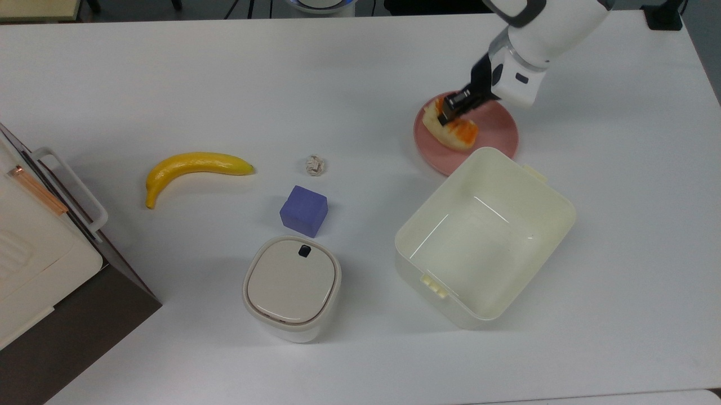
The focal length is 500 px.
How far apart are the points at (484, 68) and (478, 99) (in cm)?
6.6
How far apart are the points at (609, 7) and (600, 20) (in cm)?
1.8
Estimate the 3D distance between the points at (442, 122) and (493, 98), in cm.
12.8
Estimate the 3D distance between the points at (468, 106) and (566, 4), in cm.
24.8
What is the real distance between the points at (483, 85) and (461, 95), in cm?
4.4
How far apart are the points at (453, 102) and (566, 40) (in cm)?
20.4
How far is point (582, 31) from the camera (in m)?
0.660
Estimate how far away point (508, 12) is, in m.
0.682
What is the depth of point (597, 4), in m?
0.627
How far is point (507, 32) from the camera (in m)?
0.730
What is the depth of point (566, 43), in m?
0.679
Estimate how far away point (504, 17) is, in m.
0.696
